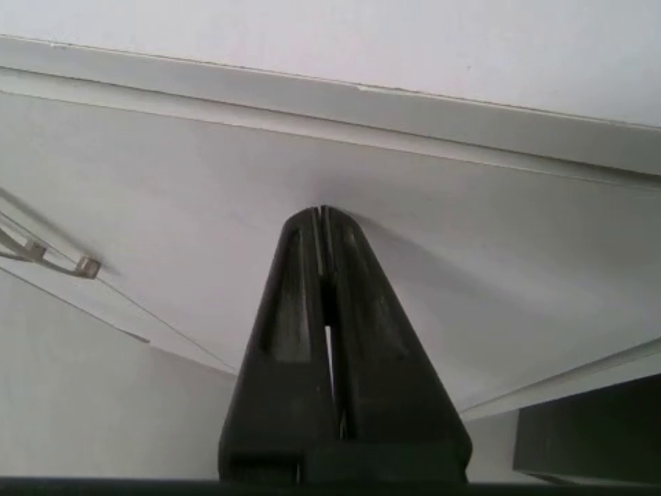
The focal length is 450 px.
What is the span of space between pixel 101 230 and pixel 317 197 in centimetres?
13.4

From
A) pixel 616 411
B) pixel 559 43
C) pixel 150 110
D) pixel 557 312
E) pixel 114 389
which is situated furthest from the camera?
pixel 114 389

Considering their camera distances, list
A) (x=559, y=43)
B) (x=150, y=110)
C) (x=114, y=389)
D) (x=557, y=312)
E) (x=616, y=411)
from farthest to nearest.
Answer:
1. (x=114, y=389)
2. (x=616, y=411)
3. (x=557, y=312)
4. (x=150, y=110)
5. (x=559, y=43)

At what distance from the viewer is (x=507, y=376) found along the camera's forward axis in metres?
0.244

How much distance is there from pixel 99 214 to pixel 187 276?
66 mm

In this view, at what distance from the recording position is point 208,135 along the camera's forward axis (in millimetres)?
115

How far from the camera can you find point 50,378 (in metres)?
0.963

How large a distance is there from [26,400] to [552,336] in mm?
1129

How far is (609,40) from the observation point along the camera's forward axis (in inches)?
3.34

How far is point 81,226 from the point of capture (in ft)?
0.694

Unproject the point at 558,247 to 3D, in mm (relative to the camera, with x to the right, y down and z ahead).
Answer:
(58, 0, 120)

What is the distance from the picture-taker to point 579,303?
14.6 cm

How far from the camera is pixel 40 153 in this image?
0.491ft

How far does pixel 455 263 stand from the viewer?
5.65 inches

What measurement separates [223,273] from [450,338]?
0.369 feet

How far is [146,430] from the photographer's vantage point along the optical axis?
2.994ft

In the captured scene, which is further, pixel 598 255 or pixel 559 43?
pixel 598 255

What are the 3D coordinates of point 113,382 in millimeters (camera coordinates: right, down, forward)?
(-480, 297, 952)

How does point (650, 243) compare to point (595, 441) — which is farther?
point (595, 441)

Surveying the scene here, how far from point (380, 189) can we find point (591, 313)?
8.5cm

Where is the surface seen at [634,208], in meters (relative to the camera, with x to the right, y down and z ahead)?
(0.063, -0.008, 0.099)

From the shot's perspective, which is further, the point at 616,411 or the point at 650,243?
the point at 616,411
